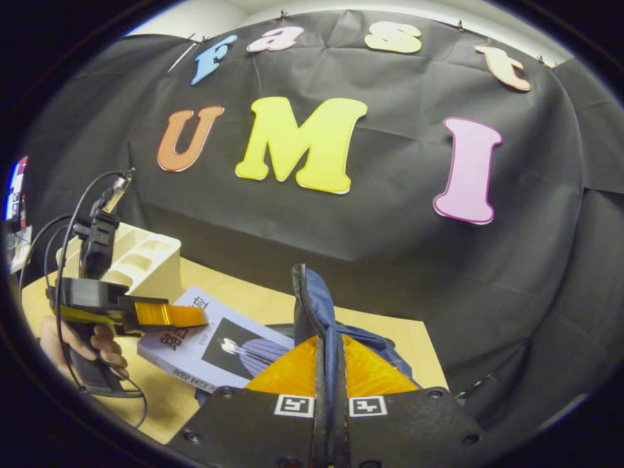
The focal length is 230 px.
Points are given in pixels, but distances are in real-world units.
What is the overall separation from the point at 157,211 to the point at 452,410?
101.9 cm

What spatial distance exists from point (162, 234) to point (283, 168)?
1.969 ft

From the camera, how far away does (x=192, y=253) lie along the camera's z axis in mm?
787

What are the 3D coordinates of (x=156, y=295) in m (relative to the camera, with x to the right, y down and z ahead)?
(-0.324, 0.131, 0.370)

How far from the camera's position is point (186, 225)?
0.758m

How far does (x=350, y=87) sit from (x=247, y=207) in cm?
51.1

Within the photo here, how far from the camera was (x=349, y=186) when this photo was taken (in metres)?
0.575

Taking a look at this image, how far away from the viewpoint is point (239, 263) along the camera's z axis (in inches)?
28.52

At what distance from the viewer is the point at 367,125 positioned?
1.747ft

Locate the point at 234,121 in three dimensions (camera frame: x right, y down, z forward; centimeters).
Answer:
(-26.1, -43.1, 64.4)

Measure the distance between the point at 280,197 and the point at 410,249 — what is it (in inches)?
15.44

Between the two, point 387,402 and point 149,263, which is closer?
point 387,402

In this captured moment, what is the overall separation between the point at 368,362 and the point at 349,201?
518 millimetres

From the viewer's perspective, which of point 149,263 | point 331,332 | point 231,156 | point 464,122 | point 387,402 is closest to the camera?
point 387,402

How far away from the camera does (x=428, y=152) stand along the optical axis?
1.609ft

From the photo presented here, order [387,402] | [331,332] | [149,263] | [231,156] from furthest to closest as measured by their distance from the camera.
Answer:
[231,156] > [149,263] > [331,332] > [387,402]

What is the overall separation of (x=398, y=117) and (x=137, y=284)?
72.1cm

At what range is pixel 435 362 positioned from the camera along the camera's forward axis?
43.0cm

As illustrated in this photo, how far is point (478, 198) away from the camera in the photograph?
45.8 cm

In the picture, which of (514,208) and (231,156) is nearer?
(514,208)

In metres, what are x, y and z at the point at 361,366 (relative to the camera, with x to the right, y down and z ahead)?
(0.024, 0.074, 0.093)

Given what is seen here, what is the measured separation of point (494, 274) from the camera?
0.472m

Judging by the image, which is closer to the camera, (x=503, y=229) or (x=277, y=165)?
(x=503, y=229)
